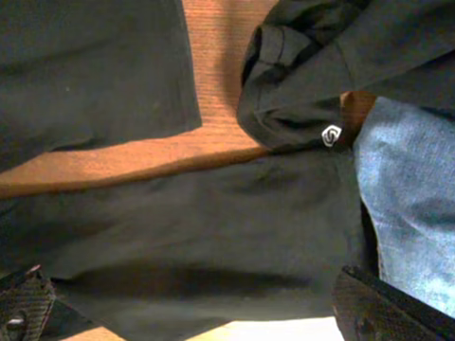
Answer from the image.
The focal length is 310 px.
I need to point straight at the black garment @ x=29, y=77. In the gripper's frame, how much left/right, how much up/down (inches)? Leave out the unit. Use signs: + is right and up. (-5.5, 1.3)
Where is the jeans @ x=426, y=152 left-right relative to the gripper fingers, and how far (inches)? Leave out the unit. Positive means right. 6.2
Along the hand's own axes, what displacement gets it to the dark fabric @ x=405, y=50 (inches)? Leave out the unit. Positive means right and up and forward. (5.2, 2.4, 5.2)
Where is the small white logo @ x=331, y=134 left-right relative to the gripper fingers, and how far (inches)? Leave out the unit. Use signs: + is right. 4.3
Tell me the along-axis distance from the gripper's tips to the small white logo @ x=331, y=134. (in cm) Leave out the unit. 16.1
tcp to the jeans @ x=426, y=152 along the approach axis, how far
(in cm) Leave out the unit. 12.2
